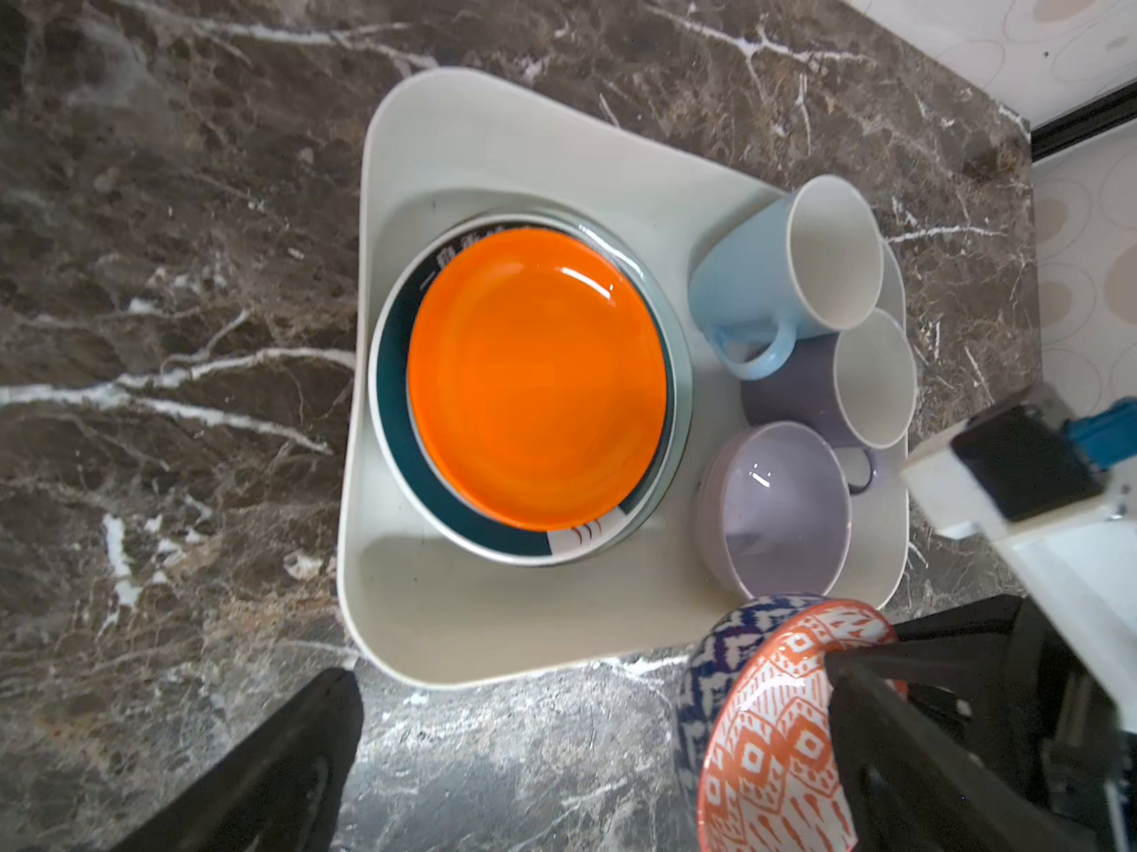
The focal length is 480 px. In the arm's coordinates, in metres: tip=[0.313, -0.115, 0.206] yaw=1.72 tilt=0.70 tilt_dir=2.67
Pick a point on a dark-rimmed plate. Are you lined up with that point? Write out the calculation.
Dark-rimmed plate: pixel (394, 384)
Where the gripper would land if lowered straight down: (433, 553)
Error right in the image ≈ -0.026 m
Error up in the image ≈ 0.081 m
Image right, in the arm's axes = (cos(yaw), sin(yaw)) = (cos(1.72), sin(1.72)) = (-0.149, 0.989)
Image up, in the arm's axes = (-sin(yaw), cos(yaw)) = (-0.989, -0.149)
Move = error right · image right + error up · image up = -0.026 · (-0.149, 0.989) + 0.081 · (-0.989, -0.149) = (-0.076, -0.038) m
Goal = tip + move = (0.313, -0.115) + (-0.076, -0.038) = (0.237, -0.153) m
Length of the move = √((-0.076)² + (-0.038)²) = 0.085 m
Lined up (within 0.02 m)? 0.085 ≥ 0.02, so no
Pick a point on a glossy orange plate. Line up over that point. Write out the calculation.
Glossy orange plate: pixel (537, 377)
Where the gripper would land if lowered straight down: (433, 553)
Error right in the image ≈ 0.048 m
Error up in the image ≈ 0.091 m
Image right, in the arm's axes = (cos(yaw), sin(yaw)) = (cos(1.72), sin(1.72)) = (-0.149, 0.989)
Image up, in the arm's axes = (-sin(yaw), cos(yaw)) = (-0.989, -0.149)
Move = error right · image right + error up · image up = 0.048 · (-0.149, 0.989) + 0.091 · (-0.989, -0.149) = (-0.097, 0.034) m
Goal = tip + move = (0.313, -0.115) + (-0.097, 0.034) = (0.216, -0.081) m
Length of the move = √((-0.097)² + 0.034²) = 0.103 m
Lined up to begin with (within 0.02 m)? 0.103 ≥ 0.02, so no
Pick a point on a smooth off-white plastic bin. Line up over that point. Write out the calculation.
Smooth off-white plastic bin: pixel (434, 613)
Where the gripper would land if lowered straight down: (433, 553)
Error right in the image ≈ 0.002 m
Error up in the image ≈ -0.032 m
Image right, in the arm's axes = (cos(yaw), sin(yaw)) = (cos(1.72), sin(1.72)) = (-0.149, 0.989)
Image up, in the arm's axes = (-sin(yaw), cos(yaw)) = (-0.989, -0.149)
Move = error right · image right + error up · image up = 0.002 · (-0.149, 0.989) + (-0.032) · (-0.989, -0.149) = (0.031, 0.007) m
Goal = tip + move = (0.313, -0.115) + (0.031, 0.007) = (0.344, -0.108) m
Length of the move = √(0.031² + 0.007²) = 0.032 m
Lined up to begin with (within 0.02 m)? 0.032 ≥ 0.02, so no
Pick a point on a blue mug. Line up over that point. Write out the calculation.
Blue mug: pixel (743, 272)
Where the gripper would land if lowered straight down: (433, 553)
Error right in the image ≈ 0.167 m
Error up in the image ≈ 0.156 m
Image right, in the arm's axes = (cos(yaw), sin(yaw)) = (cos(1.72), sin(1.72)) = (-0.149, 0.989)
Image up, in the arm's axes = (-sin(yaw), cos(yaw)) = (-0.989, -0.149)
Move = error right · image right + error up · image up = 0.167 · (-0.149, 0.989) + 0.156 · (-0.989, -0.149) = (-0.179, 0.142) m
Goal = tip + move = (0.313, -0.115) + (-0.179, 0.142) = (0.134, 0.027) m
Length of the move = √((-0.179)² + 0.142²) = 0.228 m
Lined up to begin with (within 0.02 m)? 0.228 ≥ 0.02, so no
